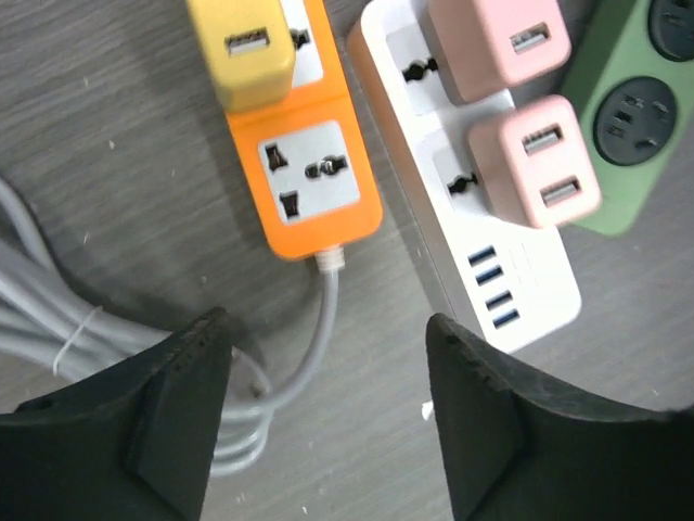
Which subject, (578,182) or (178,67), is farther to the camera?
(178,67)

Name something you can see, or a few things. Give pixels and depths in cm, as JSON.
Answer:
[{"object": "yellow plug", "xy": [249, 49], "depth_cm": 13.2}]

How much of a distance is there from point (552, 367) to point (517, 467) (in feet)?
0.636

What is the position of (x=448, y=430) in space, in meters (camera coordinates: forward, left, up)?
(0.120, -0.026, -0.043)

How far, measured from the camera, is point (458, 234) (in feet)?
0.647

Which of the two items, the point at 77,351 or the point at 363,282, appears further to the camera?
the point at 363,282

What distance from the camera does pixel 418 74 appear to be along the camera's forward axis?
188 mm

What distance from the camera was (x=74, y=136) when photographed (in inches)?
7.65

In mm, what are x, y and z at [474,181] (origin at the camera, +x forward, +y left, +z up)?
(195, -53, 32)

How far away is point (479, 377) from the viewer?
0.309 ft

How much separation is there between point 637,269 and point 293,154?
192mm

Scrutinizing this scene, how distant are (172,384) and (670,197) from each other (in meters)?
0.259

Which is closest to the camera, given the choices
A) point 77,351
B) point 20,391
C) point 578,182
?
point 578,182

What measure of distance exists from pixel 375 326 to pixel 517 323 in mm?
65

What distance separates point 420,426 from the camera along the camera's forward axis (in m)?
0.243

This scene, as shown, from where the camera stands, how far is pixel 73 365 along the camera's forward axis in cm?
18.2

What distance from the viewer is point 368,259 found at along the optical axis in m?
0.224

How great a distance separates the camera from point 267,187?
0.593 ft
